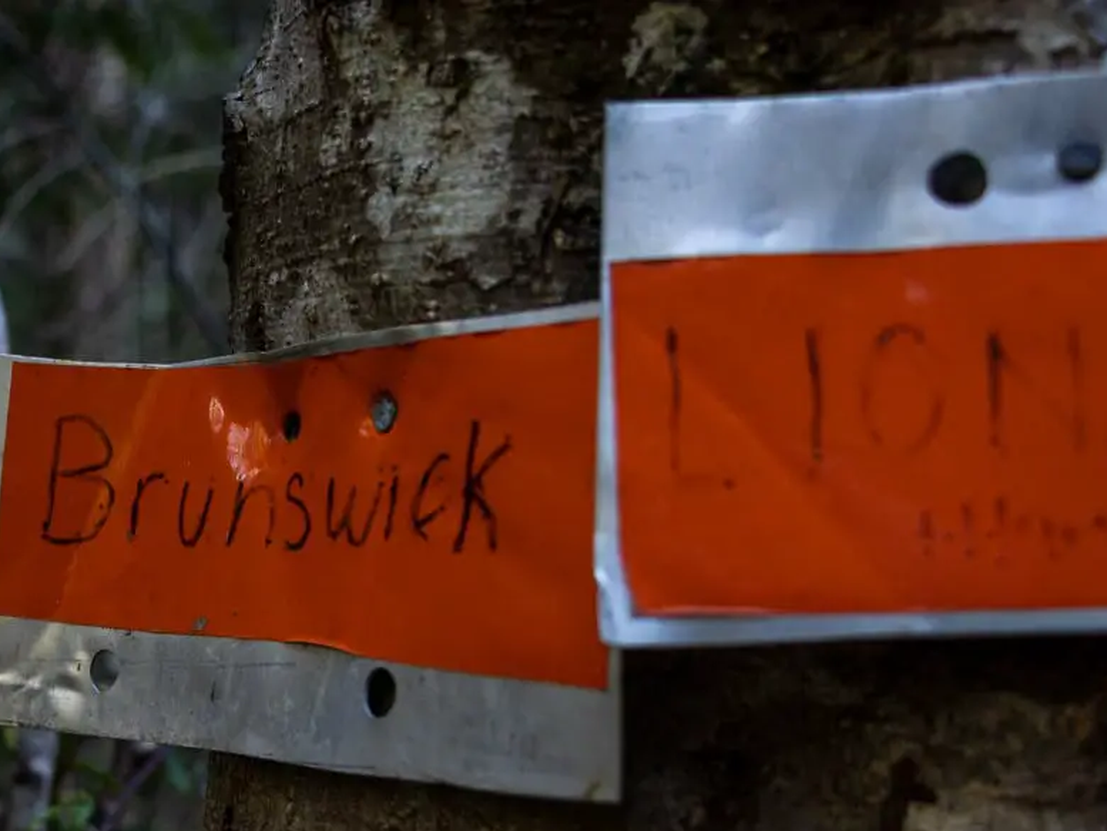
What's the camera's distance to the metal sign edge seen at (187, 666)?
~36.6 centimetres

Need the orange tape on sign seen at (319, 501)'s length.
~10.5 centimetres

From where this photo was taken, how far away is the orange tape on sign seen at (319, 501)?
~34.8 centimetres

